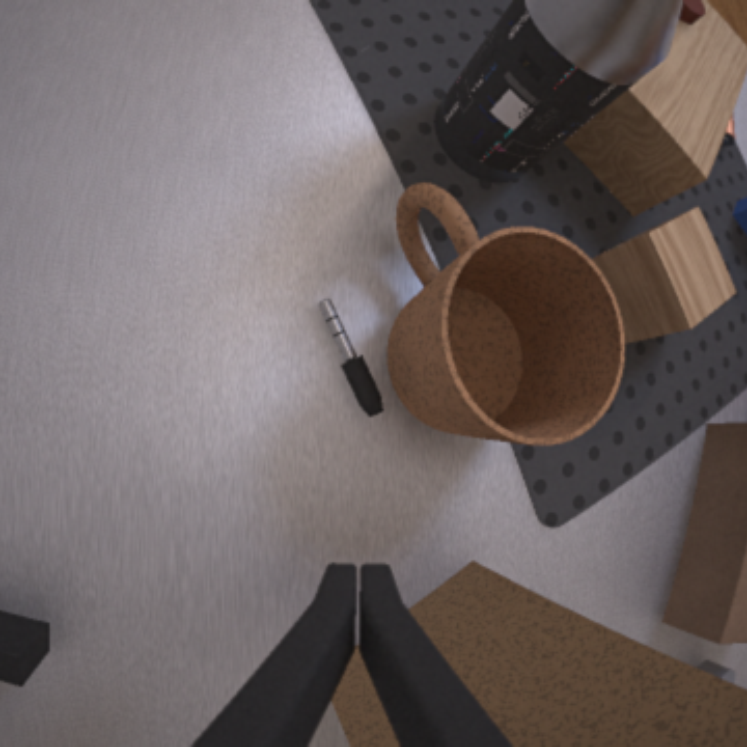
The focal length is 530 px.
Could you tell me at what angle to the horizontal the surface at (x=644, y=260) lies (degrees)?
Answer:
90°
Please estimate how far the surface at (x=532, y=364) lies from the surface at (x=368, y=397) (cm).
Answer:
8.5 cm
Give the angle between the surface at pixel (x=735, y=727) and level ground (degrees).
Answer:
90°
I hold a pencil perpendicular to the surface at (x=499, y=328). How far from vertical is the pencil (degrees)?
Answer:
1°
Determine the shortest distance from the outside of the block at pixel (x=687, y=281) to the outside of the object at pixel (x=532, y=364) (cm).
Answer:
6.4 cm
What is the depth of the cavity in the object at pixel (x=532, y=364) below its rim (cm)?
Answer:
7.3 cm
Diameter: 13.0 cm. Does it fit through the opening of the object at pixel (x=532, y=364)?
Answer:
No
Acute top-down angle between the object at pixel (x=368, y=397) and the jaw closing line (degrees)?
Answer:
63°
